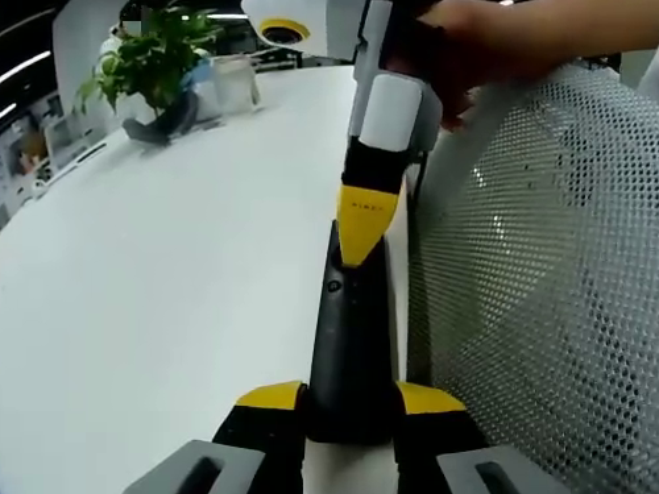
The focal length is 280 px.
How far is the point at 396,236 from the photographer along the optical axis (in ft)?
0.666

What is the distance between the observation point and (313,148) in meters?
0.347

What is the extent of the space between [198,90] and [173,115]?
0.252 ft

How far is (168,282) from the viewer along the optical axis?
193mm

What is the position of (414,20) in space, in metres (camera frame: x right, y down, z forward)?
(0.031, -0.089, 0.079)

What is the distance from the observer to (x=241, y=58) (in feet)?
1.523

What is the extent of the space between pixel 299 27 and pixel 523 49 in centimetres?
11.4

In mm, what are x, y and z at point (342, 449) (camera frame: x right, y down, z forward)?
(4, 93, 103)

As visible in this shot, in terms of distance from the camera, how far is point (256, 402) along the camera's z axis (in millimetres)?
86

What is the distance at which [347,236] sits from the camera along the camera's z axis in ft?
0.422

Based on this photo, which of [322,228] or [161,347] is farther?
[322,228]

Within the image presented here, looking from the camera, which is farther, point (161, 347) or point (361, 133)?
point (161, 347)

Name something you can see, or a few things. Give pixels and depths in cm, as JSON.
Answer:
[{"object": "black remote", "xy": [349, 340], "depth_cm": 11.5}, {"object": "white table", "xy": [141, 287], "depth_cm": 19.0}, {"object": "potted plant", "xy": [154, 57], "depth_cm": 39.8}]

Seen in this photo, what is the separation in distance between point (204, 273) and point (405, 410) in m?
0.171

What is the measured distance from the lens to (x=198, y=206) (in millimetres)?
270

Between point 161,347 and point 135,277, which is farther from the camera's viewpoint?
point 135,277

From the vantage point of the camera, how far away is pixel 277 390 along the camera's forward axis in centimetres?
9.5

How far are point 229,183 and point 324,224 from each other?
0.462ft
